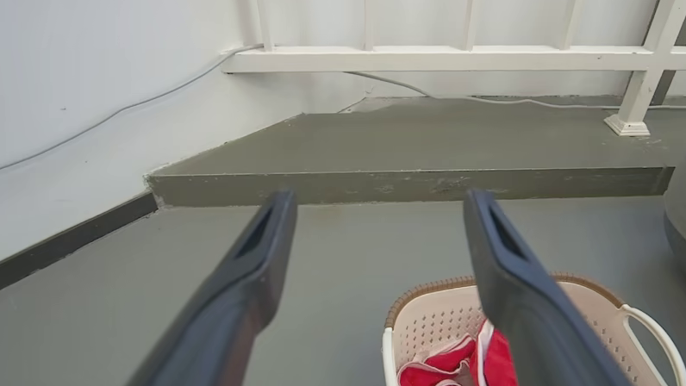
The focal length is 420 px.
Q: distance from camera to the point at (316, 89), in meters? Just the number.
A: 1.022
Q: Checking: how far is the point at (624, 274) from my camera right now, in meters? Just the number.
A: 0.676
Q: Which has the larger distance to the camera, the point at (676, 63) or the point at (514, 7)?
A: point at (514, 7)
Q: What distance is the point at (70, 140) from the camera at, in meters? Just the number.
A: 0.697
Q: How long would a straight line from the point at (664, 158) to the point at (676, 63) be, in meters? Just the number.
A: 0.200
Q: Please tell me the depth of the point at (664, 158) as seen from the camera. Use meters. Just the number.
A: 0.816
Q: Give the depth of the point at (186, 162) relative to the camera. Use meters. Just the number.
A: 0.858
